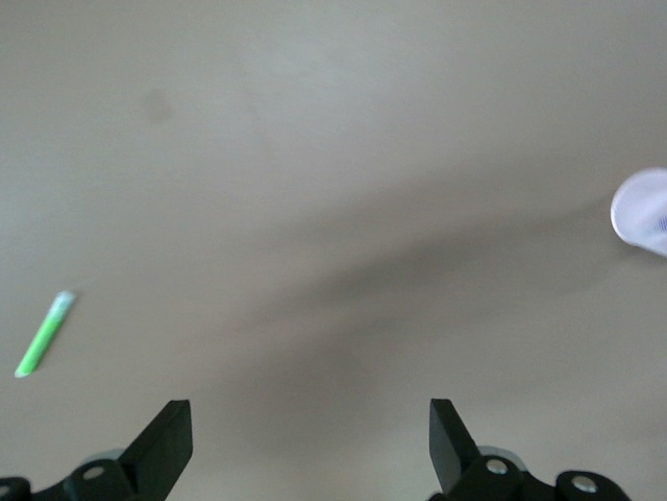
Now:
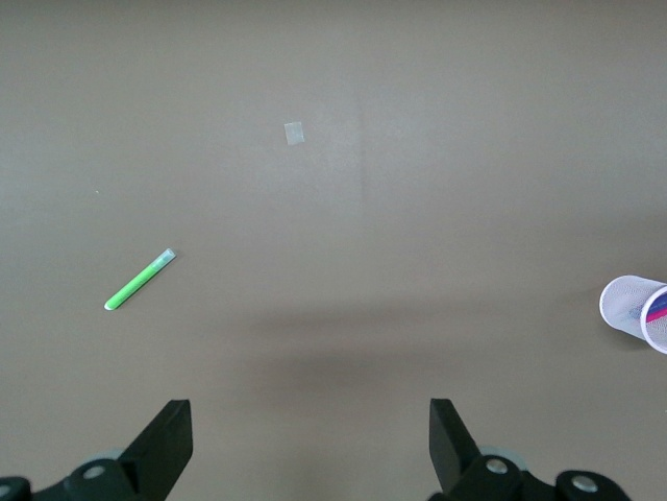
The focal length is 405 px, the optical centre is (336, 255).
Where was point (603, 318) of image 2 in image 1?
[619, 235]
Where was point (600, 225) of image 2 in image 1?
[597, 116]
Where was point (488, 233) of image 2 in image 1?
[445, 167]
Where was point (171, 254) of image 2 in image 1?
[68, 296]
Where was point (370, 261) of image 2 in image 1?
[304, 243]
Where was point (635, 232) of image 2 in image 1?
[647, 111]
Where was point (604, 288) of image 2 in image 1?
[615, 197]
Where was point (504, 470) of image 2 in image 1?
on the gripper
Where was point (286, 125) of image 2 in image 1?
[140, 97]
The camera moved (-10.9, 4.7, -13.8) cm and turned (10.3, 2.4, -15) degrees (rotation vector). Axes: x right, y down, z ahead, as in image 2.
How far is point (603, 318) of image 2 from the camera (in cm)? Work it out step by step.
In image 1: (619, 235)
Lens distortion: small
With the camera's turn undone = (619, 235) rotated by (-10.3, -2.4, 15) degrees = (587, 379)
Disparity in y = 379 - 318 = 61 px
Pixels from centre = 379 - 255 = 124 px
Depth = (focal length · move down - pixels from centre · move ahead) / disparity = (405 · 4.7 - 124 · (-13.8)) / 61 = (1903.5 - (-1711.2)) / 61 = 3614.7 / 61 = 59.3 cm
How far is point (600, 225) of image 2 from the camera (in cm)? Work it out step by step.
In image 1: (597, 116)
Lens distortion: small
With the camera's turn undone = (597, 116) rotated by (-10.3, -2.4, 15) degrees = (583, 260)
Disparity in y = 260 - 225 = 35 px
Pixels from centre = 260 - 255 = 5 px
Depth = (focal length · move down - pixels from centre · move ahead) / disparity = (405 · 4.7 - 5 · (-13.8)) / 35 = (1903.5 - (-69)) / 35 = 1972.5 / 35 = 56.4 cm
